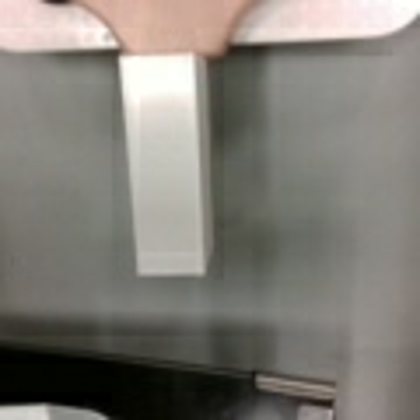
[request] Check whether the width of the handle seen at (166,166) is under 33 mm. Answer yes or no.
[reply] Yes.
[request] distance camera the handle seen at (166,166)
Give it in mm. Roughly is fine. Just the number.
[reply] 143
[request] Tell me how long the handle seen at (166,166) is, end to end. Give it in mm. Roughly is fine. Just the number.
[reply] 58
